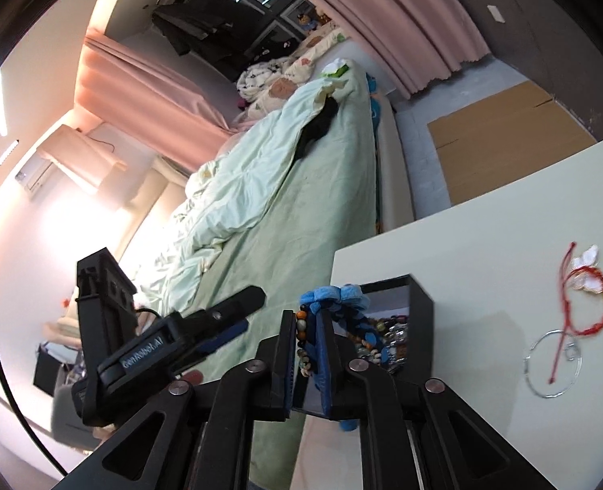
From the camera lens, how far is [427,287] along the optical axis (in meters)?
0.216

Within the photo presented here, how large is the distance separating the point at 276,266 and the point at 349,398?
1.324 ft

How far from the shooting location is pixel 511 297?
146 mm

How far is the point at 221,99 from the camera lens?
183.7 cm

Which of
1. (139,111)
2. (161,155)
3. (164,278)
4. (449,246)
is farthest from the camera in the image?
(161,155)

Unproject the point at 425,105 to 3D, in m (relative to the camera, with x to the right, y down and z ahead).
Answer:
(0.714, -0.820, 1.151)

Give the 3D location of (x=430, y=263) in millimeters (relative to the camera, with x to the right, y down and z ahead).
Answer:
(130, 18, 227)

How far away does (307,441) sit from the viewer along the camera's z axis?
8.07 inches

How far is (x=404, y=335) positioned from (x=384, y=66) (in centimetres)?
148.6

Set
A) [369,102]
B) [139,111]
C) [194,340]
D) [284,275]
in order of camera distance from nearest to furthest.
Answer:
[194,340] → [284,275] → [369,102] → [139,111]

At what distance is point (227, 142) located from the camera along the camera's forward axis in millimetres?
1709

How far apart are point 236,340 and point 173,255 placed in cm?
89.5

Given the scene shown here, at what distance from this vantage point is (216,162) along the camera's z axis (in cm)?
136.7

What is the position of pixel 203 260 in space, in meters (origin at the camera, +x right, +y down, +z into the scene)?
(-0.359, 0.056, 0.865)

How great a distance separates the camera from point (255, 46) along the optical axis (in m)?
1.883

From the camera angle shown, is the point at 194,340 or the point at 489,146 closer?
the point at 194,340

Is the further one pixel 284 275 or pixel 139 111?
pixel 139 111

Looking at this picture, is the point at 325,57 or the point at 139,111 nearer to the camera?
the point at 325,57

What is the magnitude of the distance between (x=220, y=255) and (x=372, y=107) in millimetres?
830

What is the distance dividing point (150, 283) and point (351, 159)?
1167 millimetres

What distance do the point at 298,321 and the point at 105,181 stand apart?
2.483m

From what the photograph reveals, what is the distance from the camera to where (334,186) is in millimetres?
482

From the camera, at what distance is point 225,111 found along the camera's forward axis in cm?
181.4
